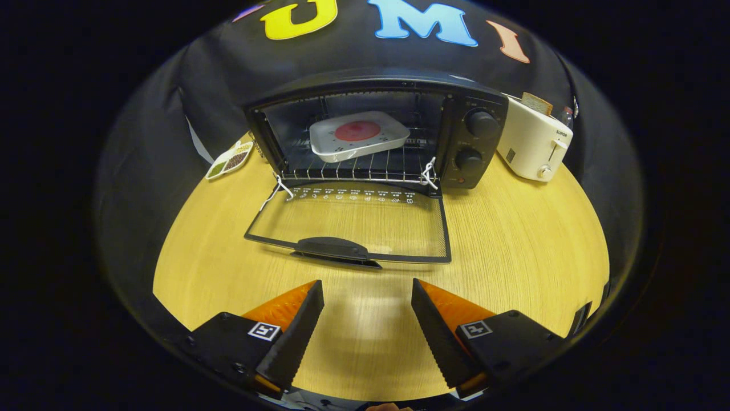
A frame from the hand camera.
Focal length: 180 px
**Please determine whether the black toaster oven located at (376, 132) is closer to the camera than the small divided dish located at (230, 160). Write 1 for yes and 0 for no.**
1

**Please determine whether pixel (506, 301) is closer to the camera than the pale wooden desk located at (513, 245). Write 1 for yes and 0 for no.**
1

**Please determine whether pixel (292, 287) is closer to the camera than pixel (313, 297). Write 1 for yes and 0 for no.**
0

